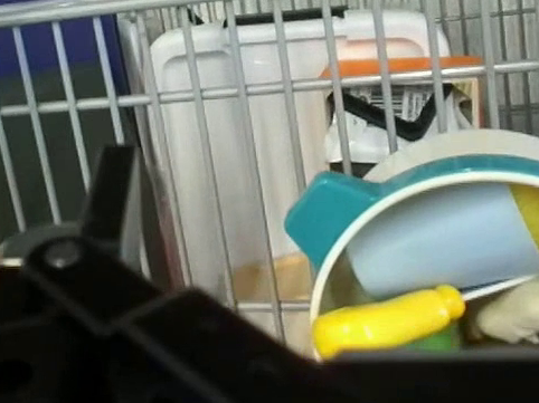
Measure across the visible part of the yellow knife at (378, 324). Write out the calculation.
Actual size ~ 5.6 cm
Edge pixels: (313, 340), (464, 305)
Size in the image = sqrt((464 - 313)**2 + (340 - 305)**2) = 155 px
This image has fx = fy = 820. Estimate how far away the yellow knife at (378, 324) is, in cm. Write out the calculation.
Depth = focal length * actual size / size in the image = 820 * 5.6 / 155 = 29.6 cm
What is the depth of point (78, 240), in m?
0.12
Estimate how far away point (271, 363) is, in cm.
8.8
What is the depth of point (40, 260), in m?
0.12
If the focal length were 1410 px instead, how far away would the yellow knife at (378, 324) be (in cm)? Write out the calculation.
Depth = focal length * actual size / size in the image = 1410 * 5.6 / 155 = 50.9 cm
